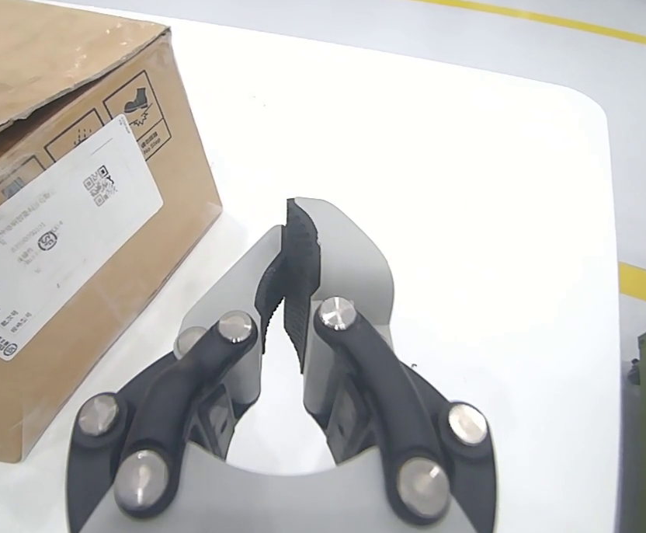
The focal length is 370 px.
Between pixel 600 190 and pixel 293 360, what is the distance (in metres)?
0.322

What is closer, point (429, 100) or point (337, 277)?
point (337, 277)

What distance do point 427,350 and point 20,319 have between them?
9.81 inches

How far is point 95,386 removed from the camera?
25.1 cm

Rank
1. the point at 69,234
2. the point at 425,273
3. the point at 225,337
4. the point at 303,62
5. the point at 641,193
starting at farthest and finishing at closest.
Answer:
the point at 641,193, the point at 303,62, the point at 425,273, the point at 69,234, the point at 225,337

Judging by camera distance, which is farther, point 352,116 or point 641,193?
point 641,193

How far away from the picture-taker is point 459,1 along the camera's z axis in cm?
188.2

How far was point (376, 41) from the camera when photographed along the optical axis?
165.9 centimetres

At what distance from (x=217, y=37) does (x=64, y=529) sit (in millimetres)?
558

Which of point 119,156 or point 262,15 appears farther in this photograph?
point 262,15

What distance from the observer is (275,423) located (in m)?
0.245

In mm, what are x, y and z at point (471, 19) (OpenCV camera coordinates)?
(756, -1248, 1781)

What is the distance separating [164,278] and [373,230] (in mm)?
176

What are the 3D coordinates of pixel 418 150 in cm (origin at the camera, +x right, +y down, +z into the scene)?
(9.4, -11.7, 37.2)

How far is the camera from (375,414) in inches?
2.92

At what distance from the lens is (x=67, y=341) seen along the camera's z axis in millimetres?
223

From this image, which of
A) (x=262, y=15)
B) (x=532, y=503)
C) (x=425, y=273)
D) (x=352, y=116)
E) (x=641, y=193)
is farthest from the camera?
(x=262, y=15)

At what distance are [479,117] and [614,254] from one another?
18.8 cm

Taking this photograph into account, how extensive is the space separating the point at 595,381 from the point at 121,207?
1.081 feet

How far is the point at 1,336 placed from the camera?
0.179m

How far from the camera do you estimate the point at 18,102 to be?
0.147 metres

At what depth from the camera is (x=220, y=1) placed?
1.877m

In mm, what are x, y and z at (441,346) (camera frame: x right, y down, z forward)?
(81, 56, 272)
